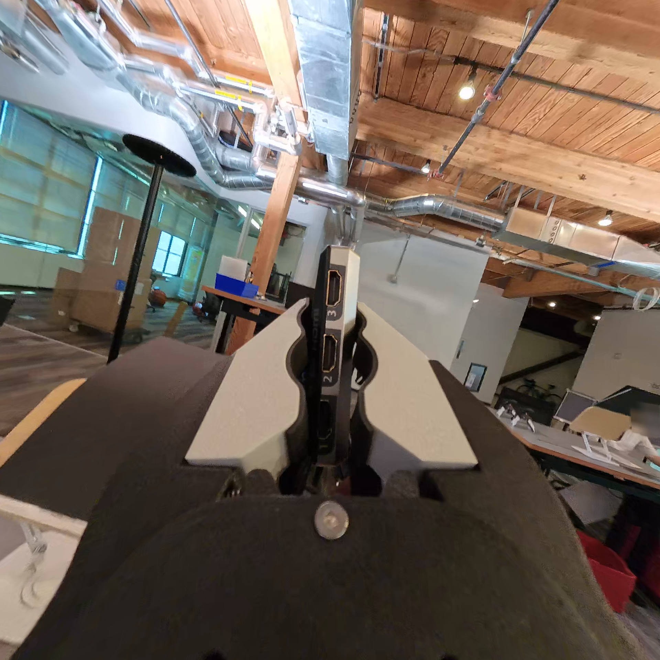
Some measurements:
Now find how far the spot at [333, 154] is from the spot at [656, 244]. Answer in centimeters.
Approx. 370.1 centimeters.
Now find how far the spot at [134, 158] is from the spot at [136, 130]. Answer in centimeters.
Approx. 224.1 centimeters.
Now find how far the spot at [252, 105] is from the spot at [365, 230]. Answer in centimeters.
Approx. 256.8 centimeters.
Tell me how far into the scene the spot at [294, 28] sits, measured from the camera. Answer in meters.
Approx. 1.418 meters.
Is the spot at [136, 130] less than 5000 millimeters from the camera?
Yes.
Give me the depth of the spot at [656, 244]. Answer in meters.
Approx. 3.080 meters.
